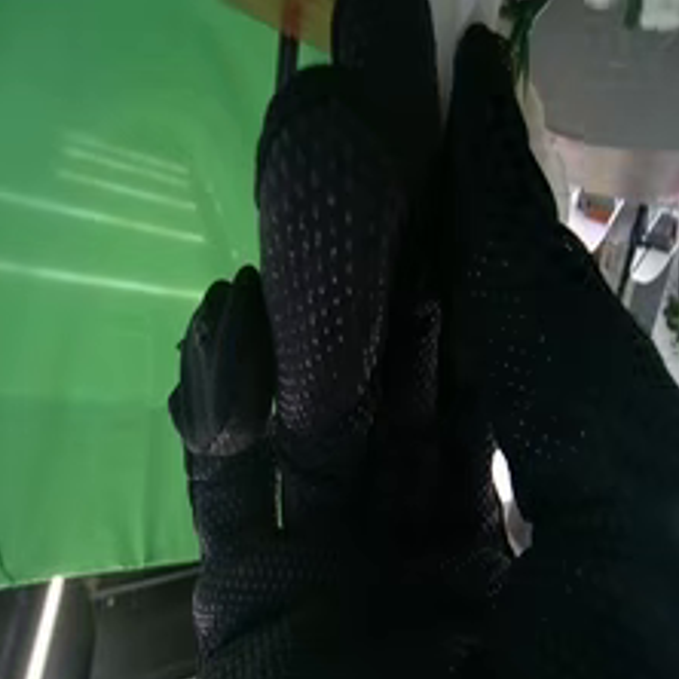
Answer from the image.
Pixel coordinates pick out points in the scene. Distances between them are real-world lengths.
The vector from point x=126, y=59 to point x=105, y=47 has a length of 50 mm.
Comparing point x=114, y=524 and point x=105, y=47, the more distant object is point x=114, y=524.
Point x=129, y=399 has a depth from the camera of 1166 mm.
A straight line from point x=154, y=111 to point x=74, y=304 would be 411 mm long.
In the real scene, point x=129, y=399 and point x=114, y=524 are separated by 285 mm, point to point.
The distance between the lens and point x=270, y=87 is 1097 mm.
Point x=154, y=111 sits 1013 mm from the camera.
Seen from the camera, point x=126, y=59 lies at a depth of 960 mm.
